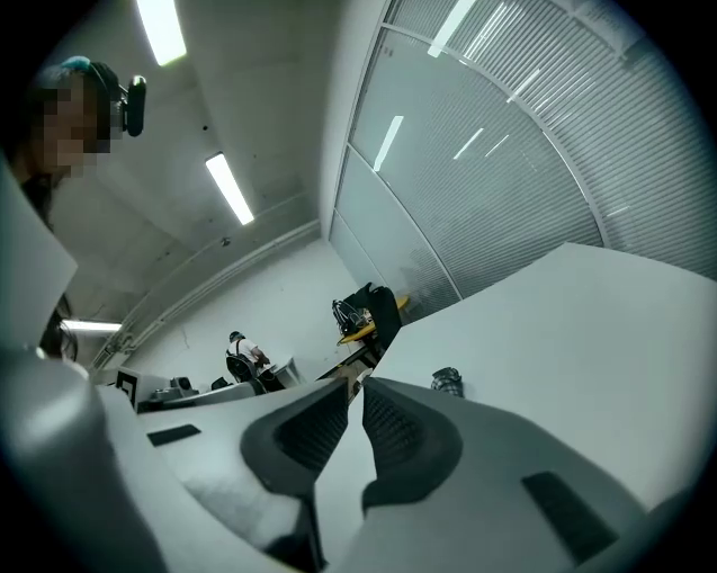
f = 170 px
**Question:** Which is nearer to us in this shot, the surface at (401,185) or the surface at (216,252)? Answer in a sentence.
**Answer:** The closer one is the surface at (401,185).

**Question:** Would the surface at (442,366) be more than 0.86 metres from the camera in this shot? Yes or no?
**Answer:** no

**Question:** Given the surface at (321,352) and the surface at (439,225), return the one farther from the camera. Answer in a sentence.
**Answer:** The surface at (321,352) is further away.

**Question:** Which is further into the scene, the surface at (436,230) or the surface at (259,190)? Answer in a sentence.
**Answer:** That's the surface at (259,190).

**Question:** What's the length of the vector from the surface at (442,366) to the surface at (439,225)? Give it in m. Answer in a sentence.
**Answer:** They're about 1.03 metres apart.

